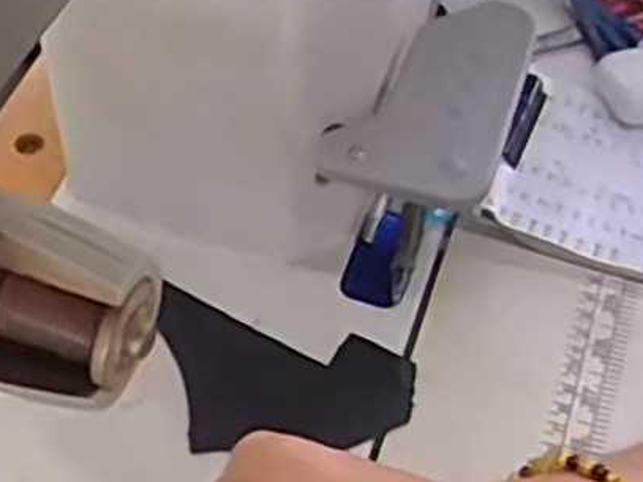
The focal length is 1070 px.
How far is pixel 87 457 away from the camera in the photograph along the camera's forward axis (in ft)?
1.45

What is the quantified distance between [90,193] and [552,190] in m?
0.22

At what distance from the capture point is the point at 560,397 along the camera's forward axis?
0.46 meters

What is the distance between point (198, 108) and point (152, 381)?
0.397ft

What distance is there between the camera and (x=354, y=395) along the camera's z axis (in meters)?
0.47

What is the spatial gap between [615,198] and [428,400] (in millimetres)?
147

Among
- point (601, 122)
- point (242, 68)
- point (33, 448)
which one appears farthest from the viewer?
point (601, 122)

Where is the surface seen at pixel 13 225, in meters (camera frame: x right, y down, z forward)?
(-0.031, -0.002, 0.112)

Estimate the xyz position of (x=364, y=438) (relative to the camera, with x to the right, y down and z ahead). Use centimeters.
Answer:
(1.8, 8.5, 45.5)

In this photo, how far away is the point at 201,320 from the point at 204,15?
0.15 metres

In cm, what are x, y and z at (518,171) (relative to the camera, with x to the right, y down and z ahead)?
(9.9, -3.5, 53.2)

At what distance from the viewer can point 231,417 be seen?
0.46 m

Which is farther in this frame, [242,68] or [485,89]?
[485,89]

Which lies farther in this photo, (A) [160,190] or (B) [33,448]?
(A) [160,190]

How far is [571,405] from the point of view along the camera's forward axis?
1.505ft

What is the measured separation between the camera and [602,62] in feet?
1.90

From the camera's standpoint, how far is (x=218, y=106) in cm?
42.1

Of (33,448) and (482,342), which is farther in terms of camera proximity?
(482,342)

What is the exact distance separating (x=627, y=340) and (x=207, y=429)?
192 millimetres

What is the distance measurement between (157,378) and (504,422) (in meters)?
0.15

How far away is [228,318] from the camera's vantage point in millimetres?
487

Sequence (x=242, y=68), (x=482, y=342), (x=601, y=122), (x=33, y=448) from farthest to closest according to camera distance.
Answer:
(x=601, y=122), (x=482, y=342), (x=33, y=448), (x=242, y=68)

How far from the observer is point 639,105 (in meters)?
0.56
